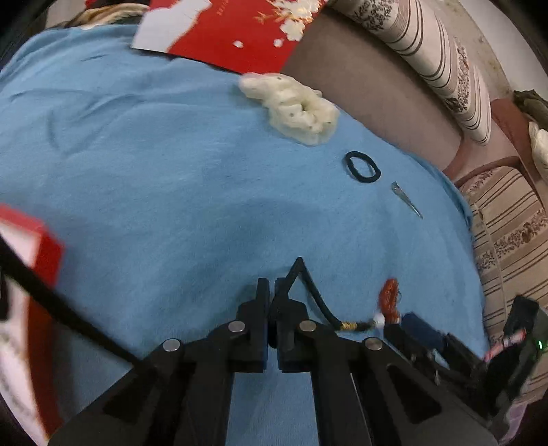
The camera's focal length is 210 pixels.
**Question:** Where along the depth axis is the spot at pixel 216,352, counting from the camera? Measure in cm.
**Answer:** Estimated at 6.0 cm.

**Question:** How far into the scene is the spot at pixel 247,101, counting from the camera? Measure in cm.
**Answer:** Depth: 20.1 cm.

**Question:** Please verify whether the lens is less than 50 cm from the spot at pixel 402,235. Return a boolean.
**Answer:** True

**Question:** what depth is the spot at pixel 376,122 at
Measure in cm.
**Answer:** The depth is 37.6 cm.

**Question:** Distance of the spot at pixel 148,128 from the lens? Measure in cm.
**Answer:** Estimated at 13.6 cm.

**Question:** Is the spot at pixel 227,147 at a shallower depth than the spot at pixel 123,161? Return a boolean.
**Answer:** False

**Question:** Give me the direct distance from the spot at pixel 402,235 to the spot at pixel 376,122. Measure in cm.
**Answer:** Best guess: 29.0 cm.

